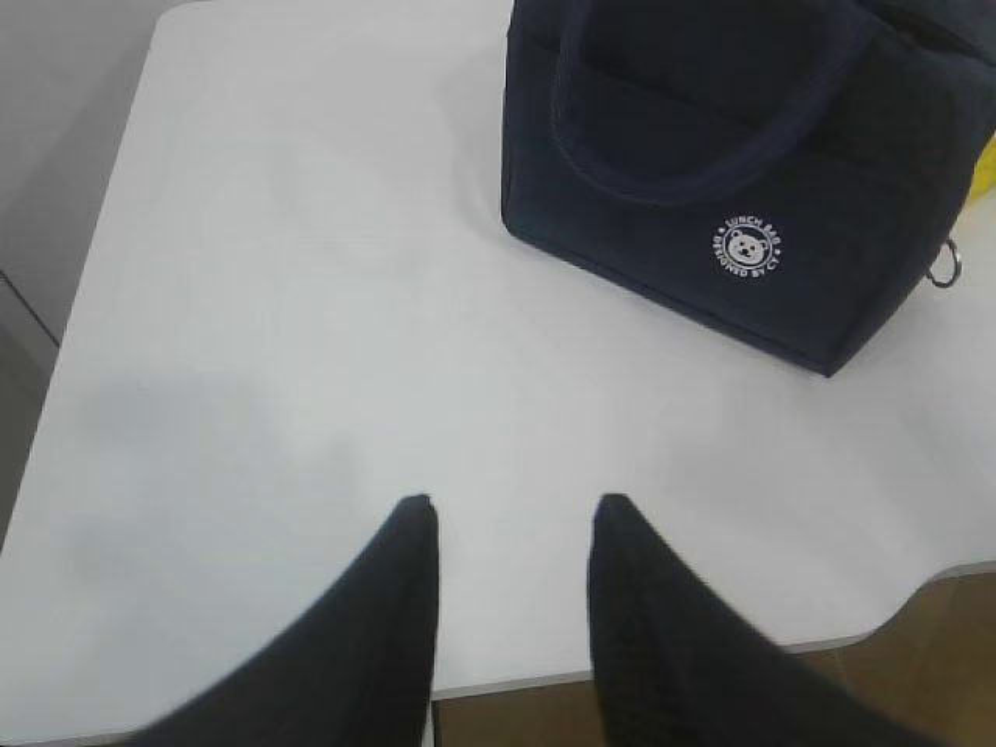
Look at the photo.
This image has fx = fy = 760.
Which way is the lunch bag @ (733, 170) from the hand, and how far along each of the hand's axes? Use cm. Leave out the unit. Count left and up and forward as positive.
Answer: [-10.2, +2.6, +25.4]
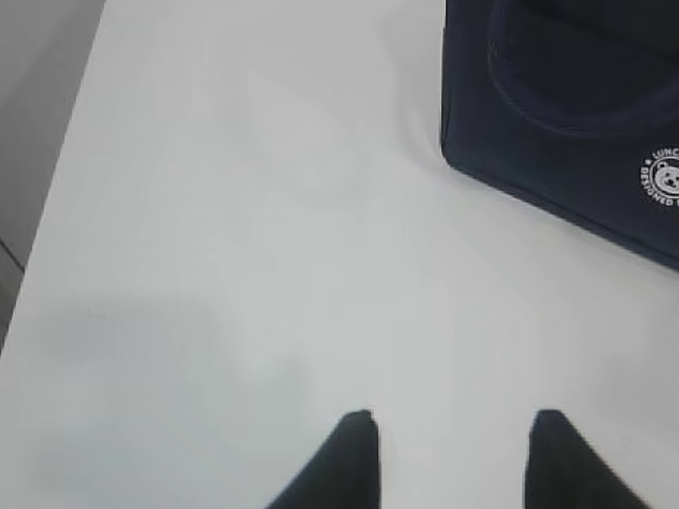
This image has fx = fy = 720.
Which way is the lunch bag @ (673, 106) from the hand, and how far along each of the hand's axes? Use cm. Leave out the unit. Use signs: + is left and up and forward.
Answer: [-10.9, +2.5, +25.6]
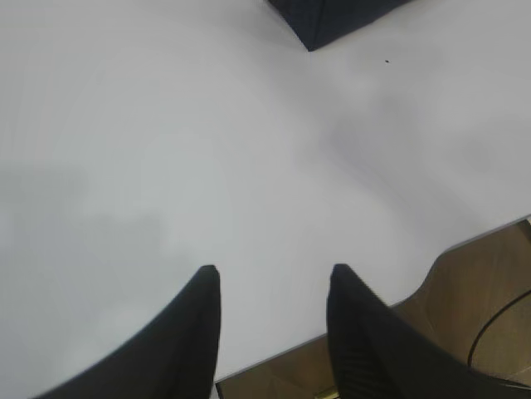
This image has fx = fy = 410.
Which way is the lunch bag @ (319, 21) from the hand, and how far along each of the hand's axes? Use cm. Leave out the unit. Count left and up and forward as positive.
Answer: [-5.5, +8.3, +39.2]
